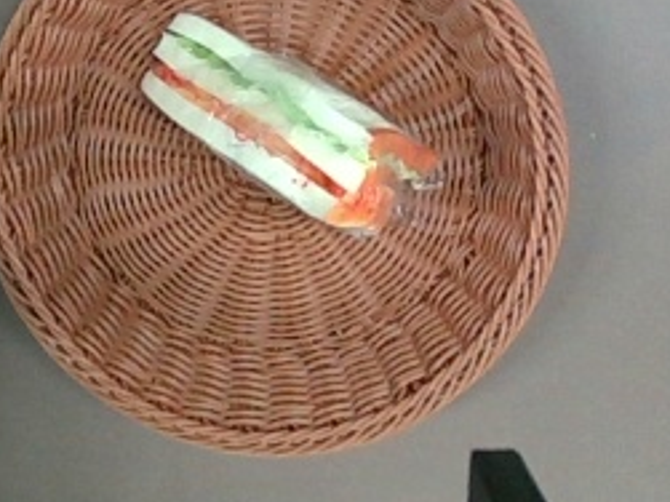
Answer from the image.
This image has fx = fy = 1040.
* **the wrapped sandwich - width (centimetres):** 5.2
